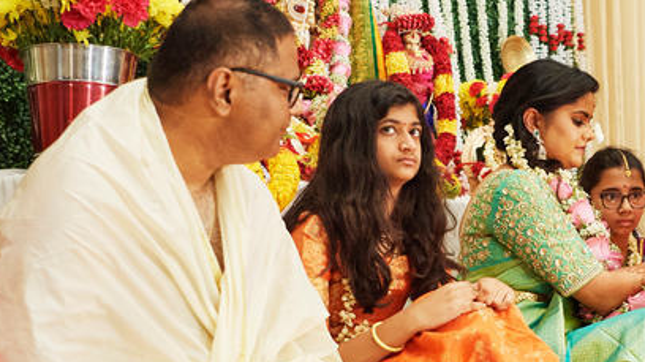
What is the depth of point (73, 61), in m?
2.96
